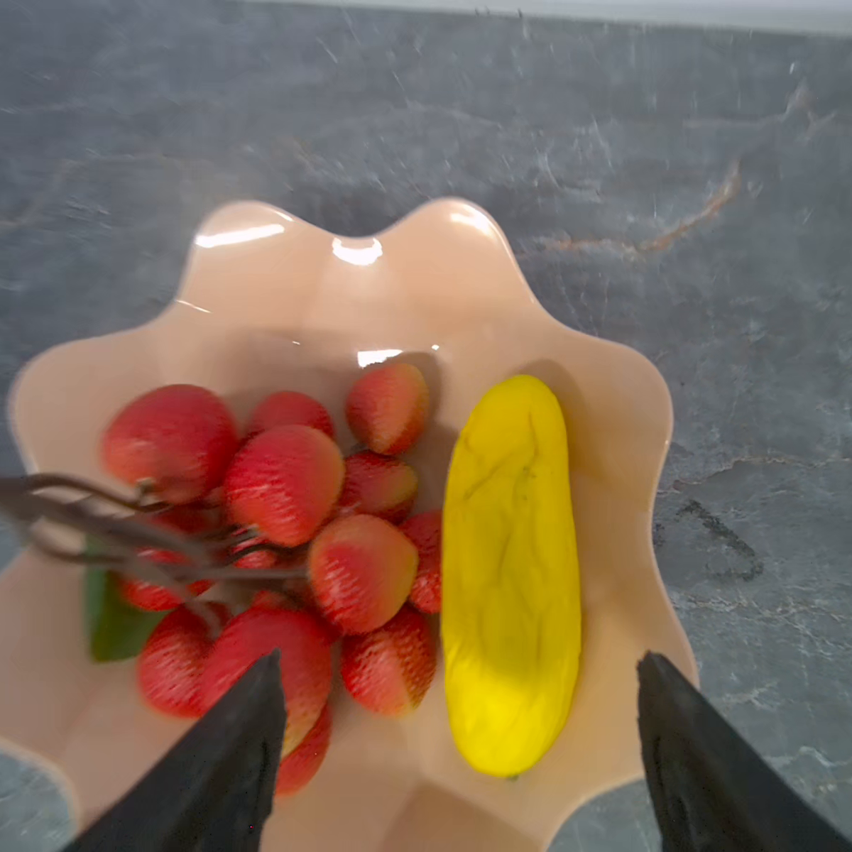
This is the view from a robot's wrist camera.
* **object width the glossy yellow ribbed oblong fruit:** 4.4cm.
